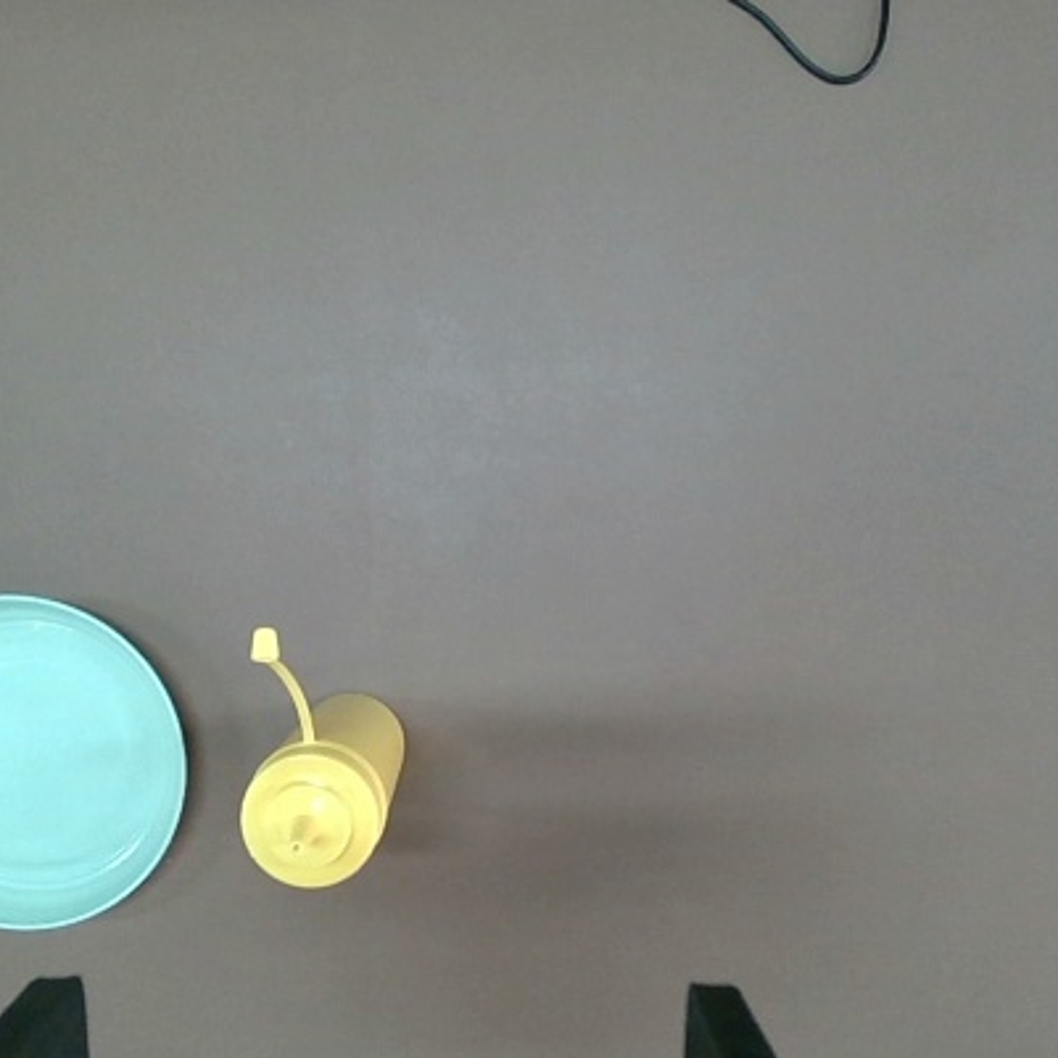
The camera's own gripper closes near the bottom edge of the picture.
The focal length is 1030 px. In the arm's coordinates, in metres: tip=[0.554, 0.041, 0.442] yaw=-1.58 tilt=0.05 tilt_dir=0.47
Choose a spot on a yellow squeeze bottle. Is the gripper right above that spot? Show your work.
Yellow squeeze bottle: at (312, 816)
Going straight down, the gripper lands at: (454, 681)
Gap right in the image ≈ -0.058 m
Gap up in the image ≈ -0.036 m
Image right, in the arm's axes = (cos(yaw), sin(yaw)) = (cos(-1.58), sin(-1.58)) = (-0.009, -1.000)
Image up, in the arm's axes = (-sin(yaw), cos(yaw)) = (1.000, -0.009)
Move = gap right × image right + gap up × image up = -0.058 × (-0.009, -1.000) + (-0.036) × (1.000, -0.009) = (-0.035, 0.058) m
Target = tip + move = (0.554, 0.041) + (-0.035, 0.058) = (0.519, 0.099) m
Length of the move = √((-0.035)² + 0.058²) = 0.068 m
Lined up (within 0.02 m)? 0.068 ≥ 0.02, so no
